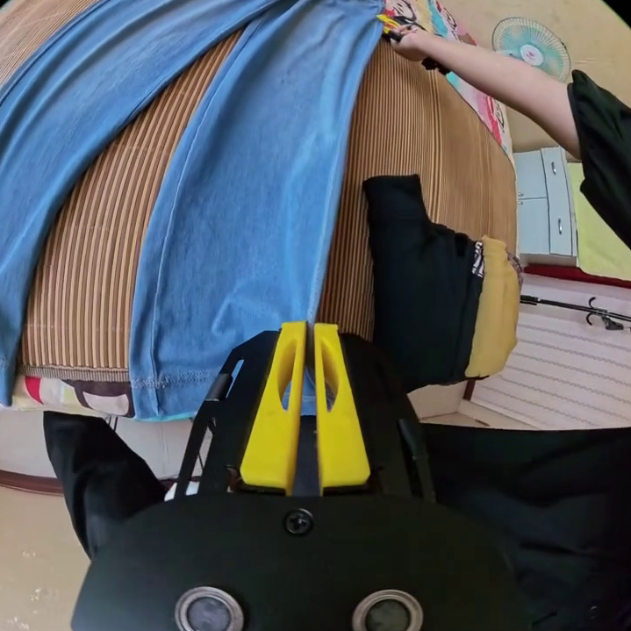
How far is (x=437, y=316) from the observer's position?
0.28 metres

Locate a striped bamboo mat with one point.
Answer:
(403,146)

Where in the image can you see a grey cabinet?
[539,207]

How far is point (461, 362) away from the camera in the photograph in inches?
12.48

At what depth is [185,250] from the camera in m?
0.17

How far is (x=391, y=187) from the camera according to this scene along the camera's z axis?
22.7cm

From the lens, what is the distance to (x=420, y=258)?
0.25 meters

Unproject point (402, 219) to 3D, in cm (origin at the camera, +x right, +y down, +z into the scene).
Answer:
(8.9, -9.9, 23.6)

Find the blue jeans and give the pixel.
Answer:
[236, 163]

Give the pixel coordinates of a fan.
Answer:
[530, 49]

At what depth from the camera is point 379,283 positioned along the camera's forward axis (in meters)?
0.26

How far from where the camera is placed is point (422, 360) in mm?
282

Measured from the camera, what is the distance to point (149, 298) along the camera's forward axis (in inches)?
5.90
